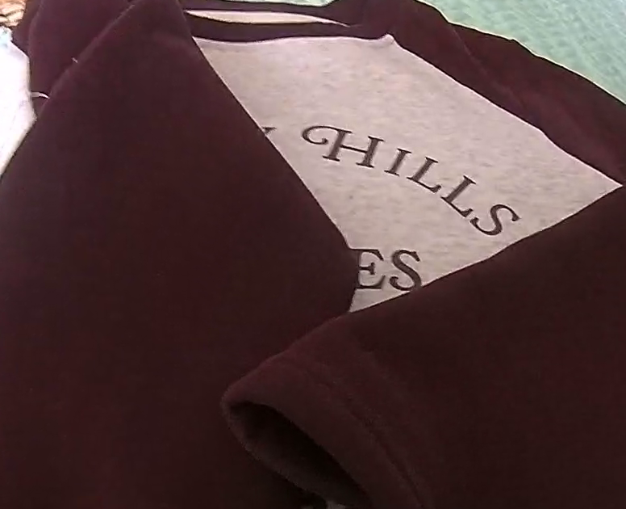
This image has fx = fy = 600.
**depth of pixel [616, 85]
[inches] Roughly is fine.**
16 in

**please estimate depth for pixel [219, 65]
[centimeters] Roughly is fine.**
29 cm

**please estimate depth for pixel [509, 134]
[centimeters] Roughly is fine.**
29 cm

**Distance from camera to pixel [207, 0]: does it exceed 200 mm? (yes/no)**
yes

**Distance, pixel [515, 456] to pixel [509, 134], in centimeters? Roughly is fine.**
19 cm

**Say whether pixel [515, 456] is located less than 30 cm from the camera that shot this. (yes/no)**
yes

